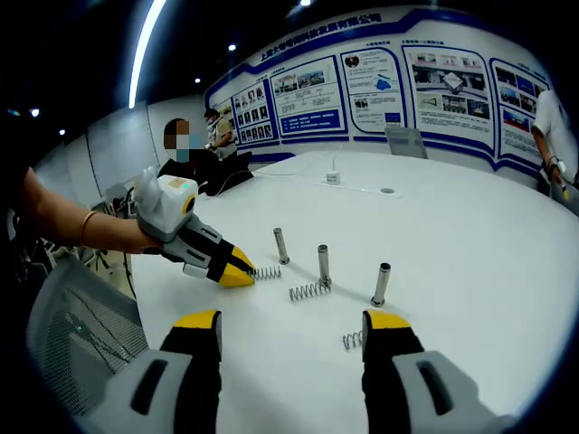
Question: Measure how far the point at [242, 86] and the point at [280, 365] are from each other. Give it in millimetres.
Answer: 3891mm.

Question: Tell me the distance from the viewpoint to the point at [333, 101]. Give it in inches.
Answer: 79.2in.

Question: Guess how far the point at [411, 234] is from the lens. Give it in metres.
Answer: 0.292m.

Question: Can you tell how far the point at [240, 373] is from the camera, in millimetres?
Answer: 140mm.

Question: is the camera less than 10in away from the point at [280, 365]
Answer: Yes.

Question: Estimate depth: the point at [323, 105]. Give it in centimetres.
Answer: 212.5cm.

